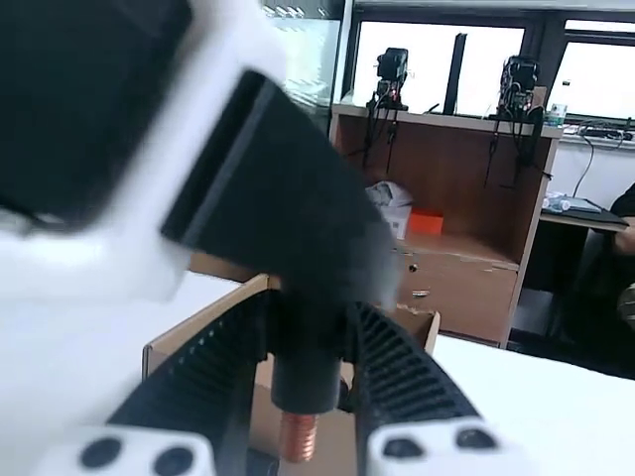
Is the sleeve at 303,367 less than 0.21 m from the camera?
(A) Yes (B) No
(A)
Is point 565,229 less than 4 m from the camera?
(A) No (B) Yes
(B)
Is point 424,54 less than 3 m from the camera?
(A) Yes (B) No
(A)
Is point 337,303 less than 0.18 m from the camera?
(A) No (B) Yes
(B)
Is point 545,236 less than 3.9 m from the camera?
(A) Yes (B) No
(A)
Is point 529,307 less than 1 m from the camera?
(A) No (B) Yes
(A)
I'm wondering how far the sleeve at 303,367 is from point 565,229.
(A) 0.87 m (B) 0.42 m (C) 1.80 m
(C)
